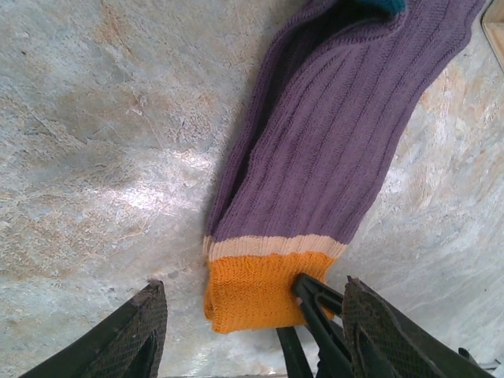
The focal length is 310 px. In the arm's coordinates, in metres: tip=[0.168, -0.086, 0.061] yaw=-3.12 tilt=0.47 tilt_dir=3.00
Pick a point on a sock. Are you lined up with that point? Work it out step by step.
Sock: pixel (349, 67)
Where the gripper would land: (199, 206)
Gap right in the picture ≈ 0.067 m
Gap up in the picture ≈ 0.055 m
Picture right, in the arm's axes = (cos(yaw), sin(yaw)) = (cos(-3.12), sin(-3.12)) = (-1.000, -0.022)
Picture up, in the arm's axes = (-sin(yaw), cos(yaw)) = (0.022, -1.000)
Move = gap right · picture right + gap up · picture up = 0.067 · (-1.000, -0.022) + 0.055 · (0.022, -1.000) = (-0.066, -0.056) m
Target = tip + move = (0.168, -0.086) + (-0.066, -0.056) = (0.102, -0.142) m
Distance to move = √((-0.066)² + (-0.056)²) = 0.087 m
Lined up (within 0.02 m)? 0.087 ≥ 0.02, so no
